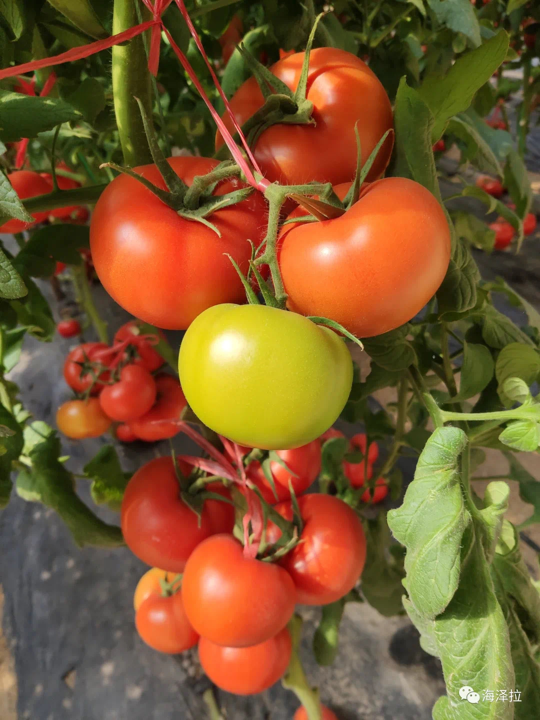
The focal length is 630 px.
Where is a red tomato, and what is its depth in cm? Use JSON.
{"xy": [171, 248], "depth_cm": 29.9}
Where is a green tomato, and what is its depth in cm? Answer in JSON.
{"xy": [263, 374], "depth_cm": 26.3}
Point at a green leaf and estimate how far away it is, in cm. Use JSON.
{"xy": [433, 523], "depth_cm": 30.8}
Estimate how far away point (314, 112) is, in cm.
32.5
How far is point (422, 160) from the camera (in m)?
0.318
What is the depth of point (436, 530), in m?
0.306
